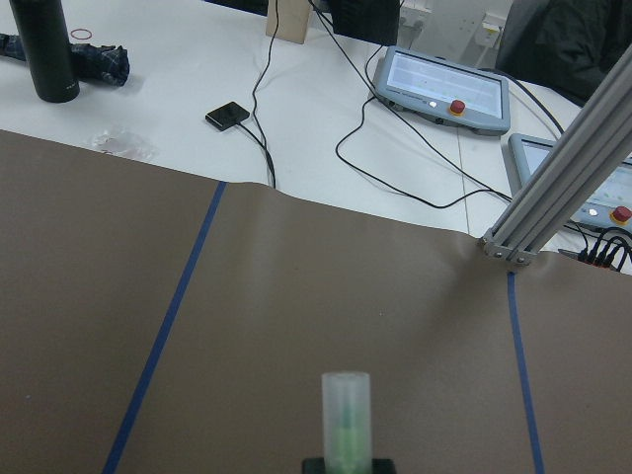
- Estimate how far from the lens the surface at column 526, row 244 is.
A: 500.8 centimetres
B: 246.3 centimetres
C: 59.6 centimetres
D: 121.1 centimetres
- C
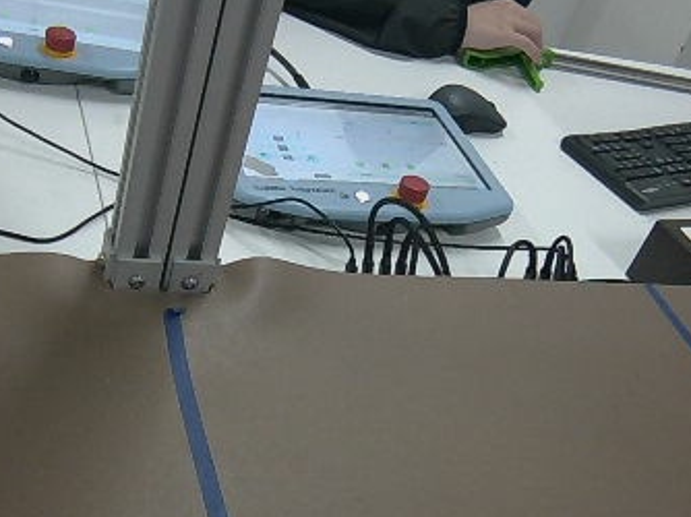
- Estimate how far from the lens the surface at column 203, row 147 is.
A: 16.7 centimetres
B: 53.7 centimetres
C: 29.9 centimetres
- B
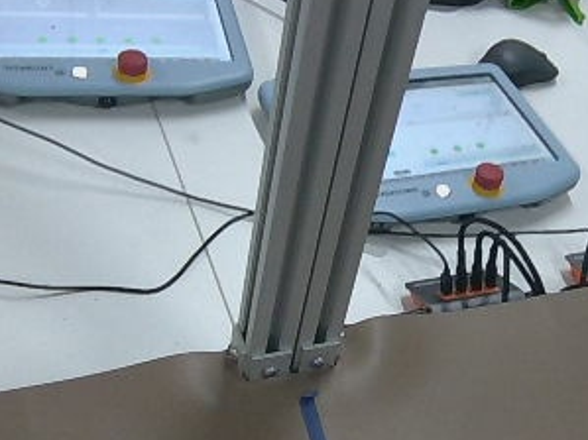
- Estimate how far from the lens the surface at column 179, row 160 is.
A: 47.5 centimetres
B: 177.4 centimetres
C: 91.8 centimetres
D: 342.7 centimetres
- C
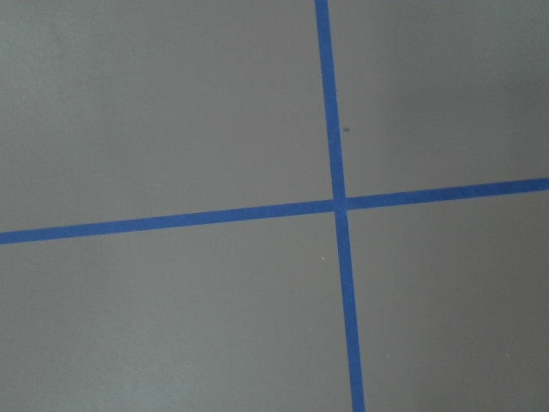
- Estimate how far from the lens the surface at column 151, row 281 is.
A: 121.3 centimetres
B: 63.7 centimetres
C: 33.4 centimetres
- C
